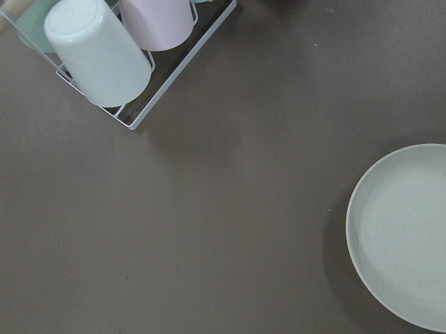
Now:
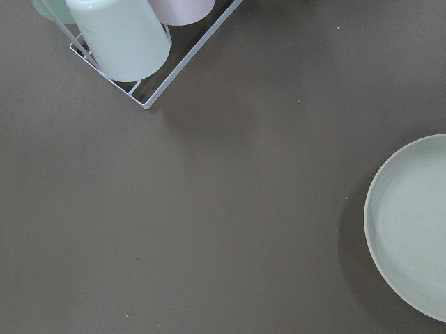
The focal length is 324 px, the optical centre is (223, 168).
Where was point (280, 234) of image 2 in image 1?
[266, 248]
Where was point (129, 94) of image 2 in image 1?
[115, 116]
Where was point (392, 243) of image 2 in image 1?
[375, 253]
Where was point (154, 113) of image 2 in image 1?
[140, 134]
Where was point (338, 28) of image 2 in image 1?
[315, 44]
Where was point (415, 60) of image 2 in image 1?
[391, 73]
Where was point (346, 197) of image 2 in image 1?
[329, 209]
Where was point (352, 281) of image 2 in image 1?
[338, 291]
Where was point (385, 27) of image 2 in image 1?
[361, 42]
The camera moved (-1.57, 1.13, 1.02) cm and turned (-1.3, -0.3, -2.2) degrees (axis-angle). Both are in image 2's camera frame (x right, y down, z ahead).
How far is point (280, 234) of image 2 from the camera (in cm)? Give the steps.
Match in image 1: (266, 248)
Lens distortion: small
Corrected for the turn = (266, 248) rotated by (1.3, 0.3, 2.2) degrees = (265, 242)
Disparity in x = 265 - 280 = -15 px
Pixels from centre = 265 - 223 = 42 px
Depth = (focal length * move right - pixels from centre * move ahead) / disparity = (324 * (-1.57) - 42 * 1.02) / (-15) = (-508.68 - 42.84) / (-15) = -551.52 / (-15) = 36.8 cm
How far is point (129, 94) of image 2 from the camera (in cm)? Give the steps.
Match in image 1: (115, 116)
Lens distortion: small
Corrected for the turn = (115, 116) rotated by (1.3, 0.3, 2.2) degrees = (119, 104)
Disparity in x = 119 - 129 = -10 px
Pixels from centre = 119 - 223 = -104 px
Depth = (focal length * move right - pixels from centre * move ahead) / disparity = (324 * (-1.57) - (-104) * 1.02) / (-10) = (-508.68 - (-106.08)) / (-10) = -402.6 / (-10) = 40.3 cm
